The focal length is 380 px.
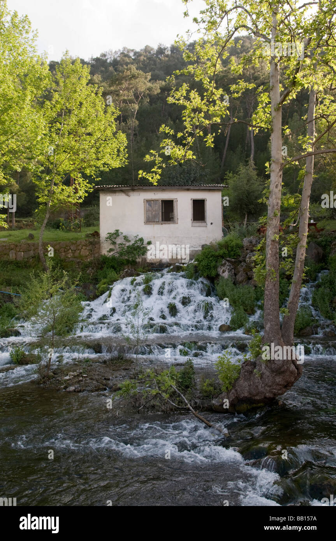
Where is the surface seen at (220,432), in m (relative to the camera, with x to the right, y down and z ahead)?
(0.96, 2.95, 6.86)

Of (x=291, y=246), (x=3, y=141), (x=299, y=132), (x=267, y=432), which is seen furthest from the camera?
(x=299, y=132)

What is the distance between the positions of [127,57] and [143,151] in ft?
93.5

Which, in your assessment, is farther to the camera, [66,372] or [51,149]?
[51,149]

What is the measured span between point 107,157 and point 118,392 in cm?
1564

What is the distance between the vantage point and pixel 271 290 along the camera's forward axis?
7.63 metres

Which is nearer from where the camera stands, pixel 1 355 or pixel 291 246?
pixel 291 246

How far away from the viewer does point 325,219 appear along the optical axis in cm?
2080

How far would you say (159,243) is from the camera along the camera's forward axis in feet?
69.7

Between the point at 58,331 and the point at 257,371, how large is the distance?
5.49m

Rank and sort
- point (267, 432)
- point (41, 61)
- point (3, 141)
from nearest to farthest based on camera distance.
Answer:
point (267, 432) → point (3, 141) → point (41, 61)

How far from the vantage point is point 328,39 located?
7145 mm

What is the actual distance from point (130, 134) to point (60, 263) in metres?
23.3

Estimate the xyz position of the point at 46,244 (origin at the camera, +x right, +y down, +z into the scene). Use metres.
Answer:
(-6.63, -1.42, 20.69)

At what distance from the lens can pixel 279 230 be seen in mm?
7840

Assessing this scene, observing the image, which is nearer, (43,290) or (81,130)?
(43,290)

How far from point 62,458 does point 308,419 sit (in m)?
4.52

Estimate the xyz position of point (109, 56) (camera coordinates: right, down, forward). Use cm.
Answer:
(-933, -3417, 6034)

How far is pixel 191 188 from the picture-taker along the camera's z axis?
2127 centimetres

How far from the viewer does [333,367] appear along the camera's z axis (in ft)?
34.1

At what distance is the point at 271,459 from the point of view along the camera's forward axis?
18.9 ft

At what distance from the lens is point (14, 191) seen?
96.9ft

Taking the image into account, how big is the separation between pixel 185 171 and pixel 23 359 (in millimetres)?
22034
